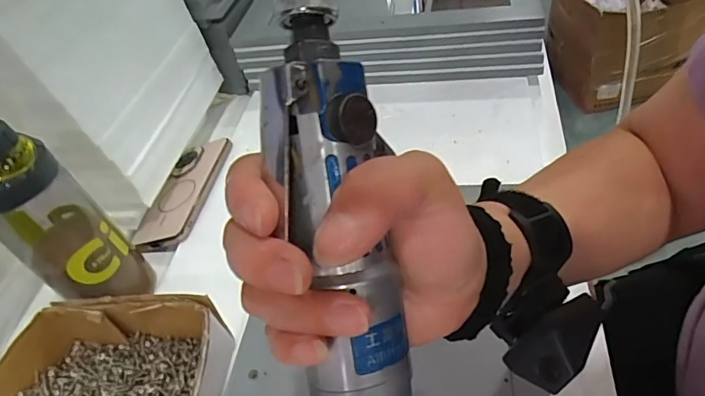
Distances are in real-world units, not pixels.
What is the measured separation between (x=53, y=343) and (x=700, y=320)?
565 millimetres

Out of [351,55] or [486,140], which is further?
[351,55]

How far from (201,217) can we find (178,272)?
0.076 m

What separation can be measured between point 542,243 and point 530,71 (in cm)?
49.2

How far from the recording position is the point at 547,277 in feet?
0.805

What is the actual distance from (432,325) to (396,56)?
21.38 inches

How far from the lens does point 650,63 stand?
5.541 feet

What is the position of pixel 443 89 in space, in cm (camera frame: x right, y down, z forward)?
(13.6, -15.9, 70.7)

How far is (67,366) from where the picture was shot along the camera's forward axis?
1.482 feet

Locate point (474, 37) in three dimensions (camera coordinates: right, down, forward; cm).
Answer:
(16.8, -21.9, 64.9)

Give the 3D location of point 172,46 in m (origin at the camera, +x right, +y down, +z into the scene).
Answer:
(-0.246, -0.209, 0.707)

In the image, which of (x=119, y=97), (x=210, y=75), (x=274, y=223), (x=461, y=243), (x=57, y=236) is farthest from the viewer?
(x=210, y=75)

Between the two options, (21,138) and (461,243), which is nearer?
(461,243)

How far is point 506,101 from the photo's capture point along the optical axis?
2.093 feet

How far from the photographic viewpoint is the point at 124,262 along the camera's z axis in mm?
524

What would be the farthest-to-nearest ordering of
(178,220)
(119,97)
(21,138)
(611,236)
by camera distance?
(119,97) > (178,220) > (21,138) > (611,236)

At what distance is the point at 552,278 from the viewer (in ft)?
0.809

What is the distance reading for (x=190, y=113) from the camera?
2.462ft

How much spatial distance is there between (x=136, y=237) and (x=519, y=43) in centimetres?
54.0

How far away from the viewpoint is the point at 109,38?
649mm

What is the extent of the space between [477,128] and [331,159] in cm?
46.3

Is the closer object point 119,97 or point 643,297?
point 643,297

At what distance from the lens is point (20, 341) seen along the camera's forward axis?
1.463ft
